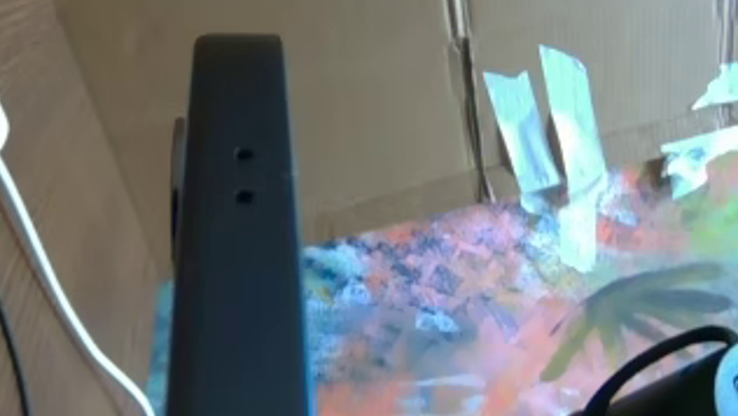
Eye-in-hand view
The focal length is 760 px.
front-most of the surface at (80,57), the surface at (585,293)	The surface at (80,57).
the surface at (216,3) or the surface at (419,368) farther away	The surface at (419,368).
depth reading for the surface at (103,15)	0.849 m.
